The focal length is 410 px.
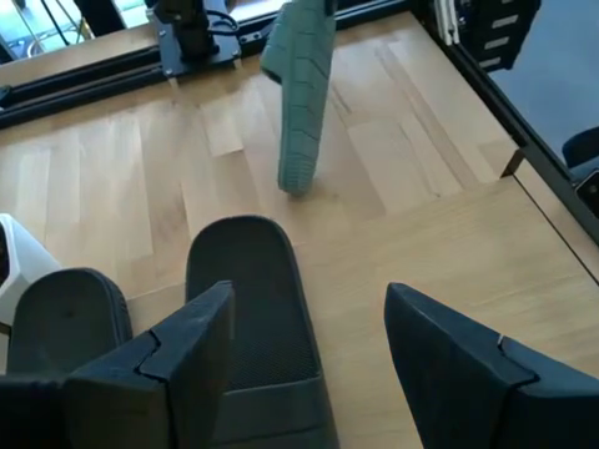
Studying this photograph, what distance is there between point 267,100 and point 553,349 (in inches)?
18.85

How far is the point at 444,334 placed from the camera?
0.238ft

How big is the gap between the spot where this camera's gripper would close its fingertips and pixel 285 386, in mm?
103

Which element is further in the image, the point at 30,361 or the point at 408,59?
the point at 408,59

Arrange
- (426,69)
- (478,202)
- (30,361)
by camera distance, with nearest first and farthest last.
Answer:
(30,361) → (478,202) → (426,69)

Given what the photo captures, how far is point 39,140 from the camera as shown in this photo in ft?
1.962

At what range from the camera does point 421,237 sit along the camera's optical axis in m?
0.300

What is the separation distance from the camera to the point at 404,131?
1.798 ft

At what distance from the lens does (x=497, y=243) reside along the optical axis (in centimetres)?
29.3

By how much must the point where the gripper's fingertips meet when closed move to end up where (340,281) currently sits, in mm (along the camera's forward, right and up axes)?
(178, 25, -20)

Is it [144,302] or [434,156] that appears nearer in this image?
[144,302]

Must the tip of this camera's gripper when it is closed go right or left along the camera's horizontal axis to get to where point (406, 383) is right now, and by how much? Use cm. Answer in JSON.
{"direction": "right", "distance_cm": 2.1}

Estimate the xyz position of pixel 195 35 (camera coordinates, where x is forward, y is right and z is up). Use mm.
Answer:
(610, -161, 290)

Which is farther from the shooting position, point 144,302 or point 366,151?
point 366,151

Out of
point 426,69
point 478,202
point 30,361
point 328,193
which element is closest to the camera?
point 30,361

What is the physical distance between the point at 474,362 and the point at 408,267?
0.231 meters

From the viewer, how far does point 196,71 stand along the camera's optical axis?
2.079 ft

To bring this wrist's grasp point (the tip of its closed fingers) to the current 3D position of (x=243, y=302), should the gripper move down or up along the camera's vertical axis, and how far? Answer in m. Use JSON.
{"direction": "down", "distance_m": 0.029}

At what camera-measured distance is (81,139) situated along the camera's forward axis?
23.30 inches

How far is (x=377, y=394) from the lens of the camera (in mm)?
250

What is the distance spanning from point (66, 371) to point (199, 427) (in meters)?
0.229

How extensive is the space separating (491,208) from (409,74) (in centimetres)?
36.6

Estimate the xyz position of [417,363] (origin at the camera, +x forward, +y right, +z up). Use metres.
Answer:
(0.084, 0.024, -0.028)

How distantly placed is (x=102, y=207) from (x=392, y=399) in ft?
1.434

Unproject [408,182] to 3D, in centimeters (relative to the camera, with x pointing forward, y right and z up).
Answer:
(50.2, 13.2, 5.1)

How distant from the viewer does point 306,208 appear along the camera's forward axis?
49.2 cm

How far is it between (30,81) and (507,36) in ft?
2.813
